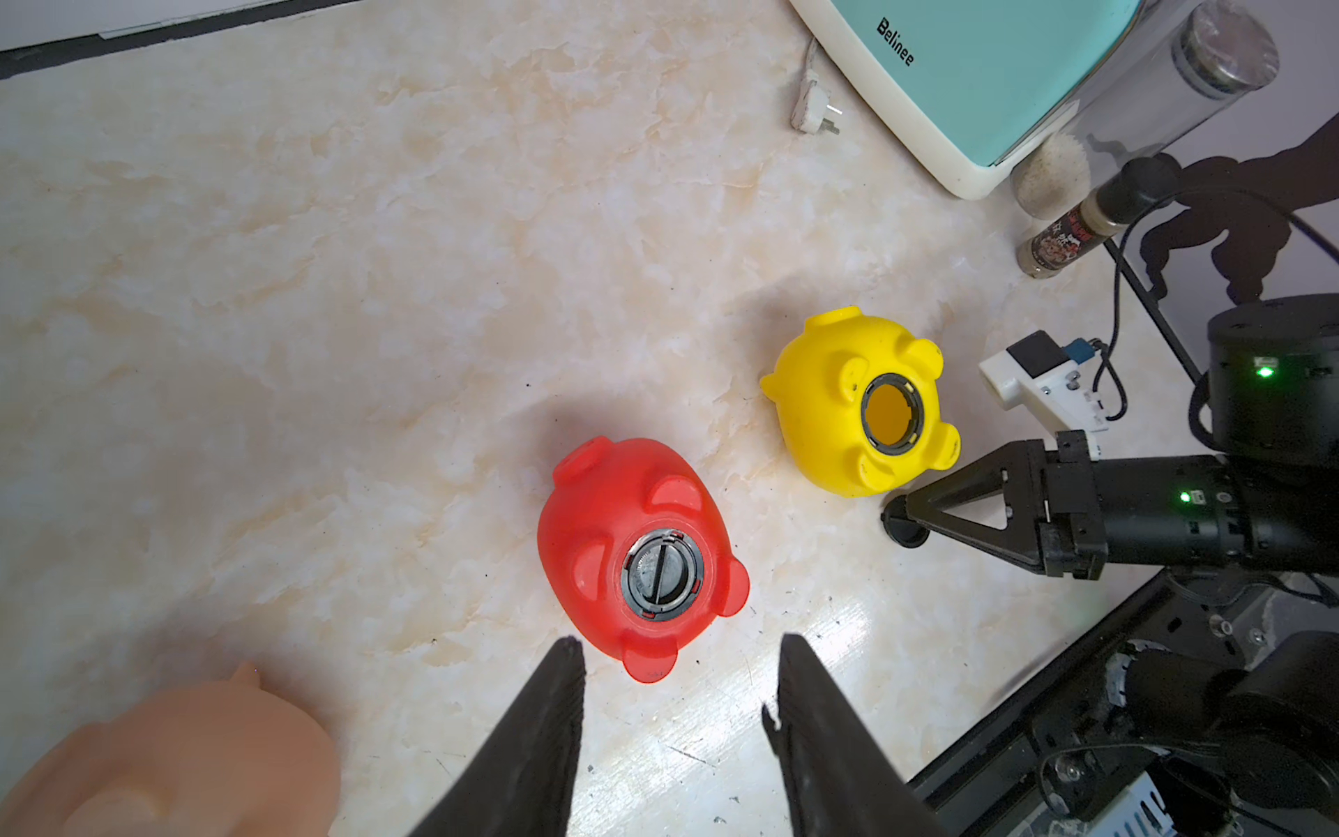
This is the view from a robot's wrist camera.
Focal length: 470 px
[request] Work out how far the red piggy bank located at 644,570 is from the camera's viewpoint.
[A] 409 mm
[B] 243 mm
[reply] [B] 243 mm
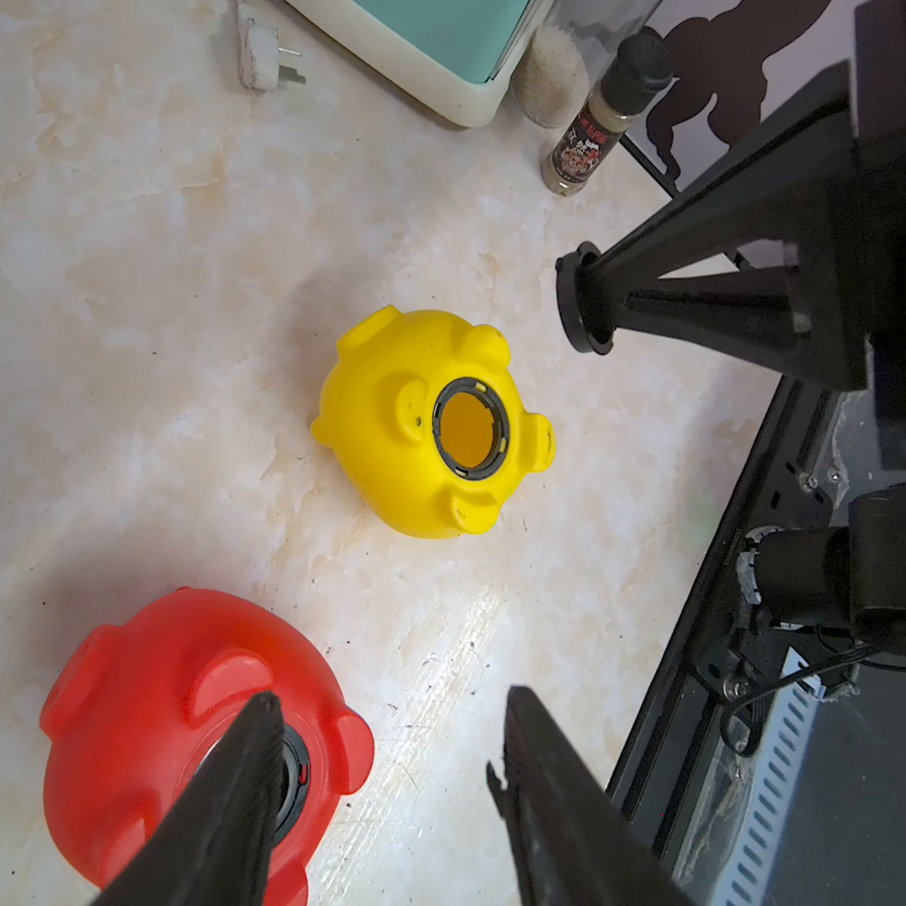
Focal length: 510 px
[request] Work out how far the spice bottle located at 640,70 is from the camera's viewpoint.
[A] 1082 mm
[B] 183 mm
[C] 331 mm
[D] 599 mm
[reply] [C] 331 mm
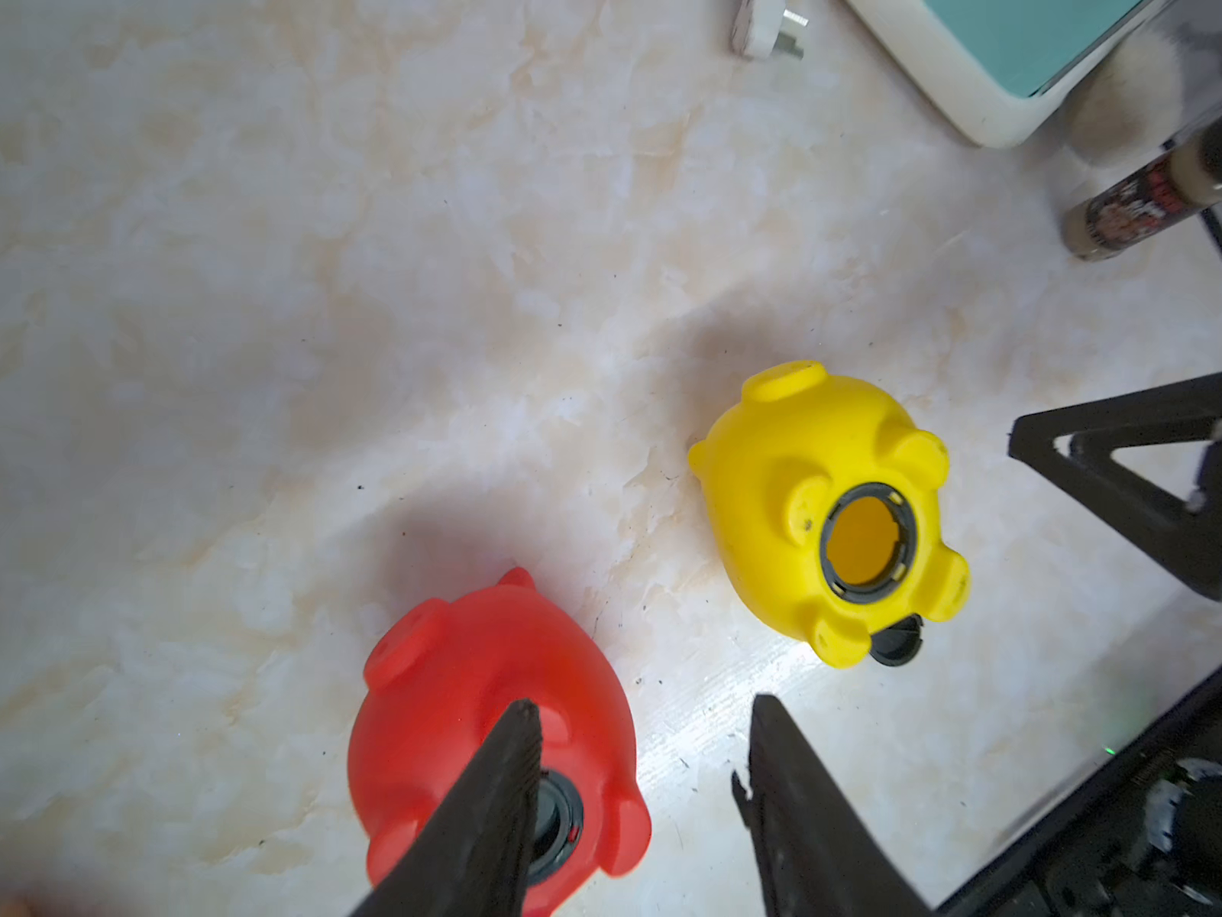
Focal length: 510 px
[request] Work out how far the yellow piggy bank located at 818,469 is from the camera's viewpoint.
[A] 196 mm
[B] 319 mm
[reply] [A] 196 mm
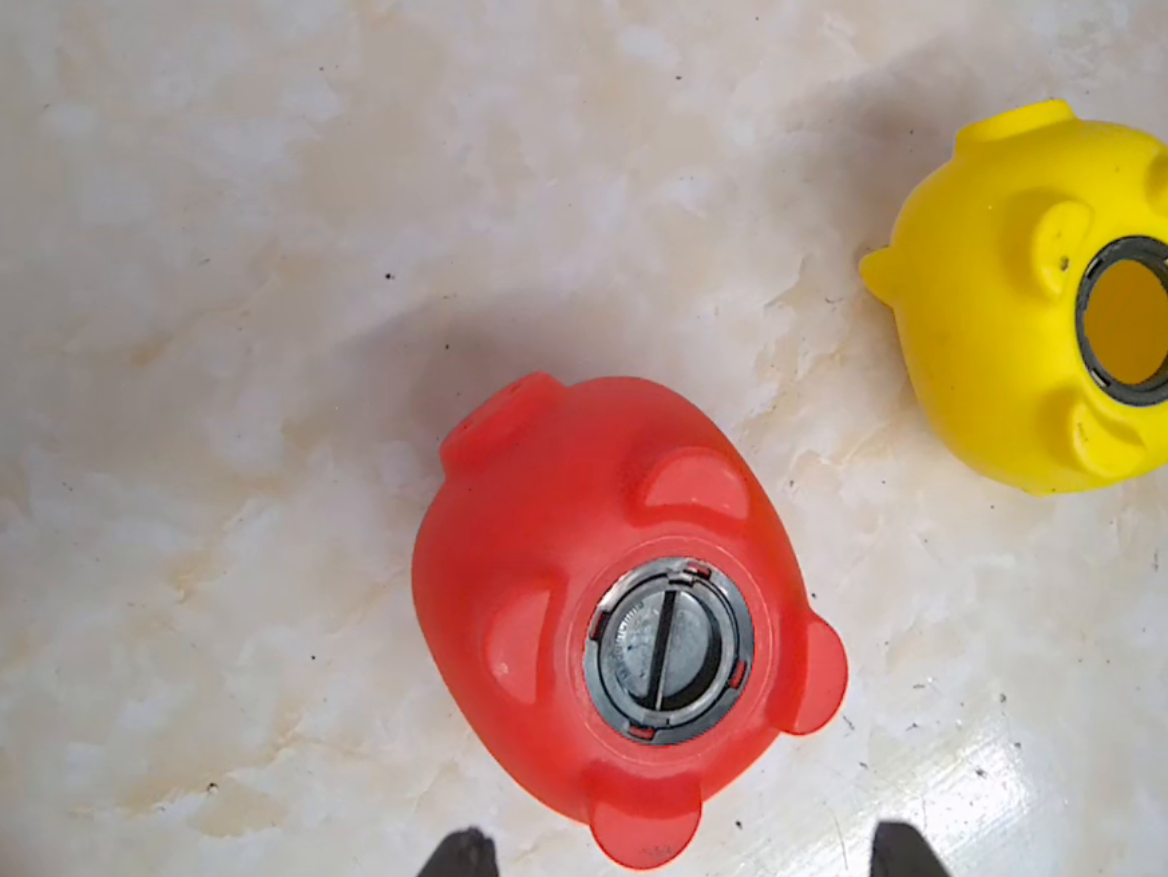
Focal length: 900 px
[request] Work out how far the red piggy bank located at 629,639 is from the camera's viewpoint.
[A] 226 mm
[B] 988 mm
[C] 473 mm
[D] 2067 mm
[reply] [A] 226 mm
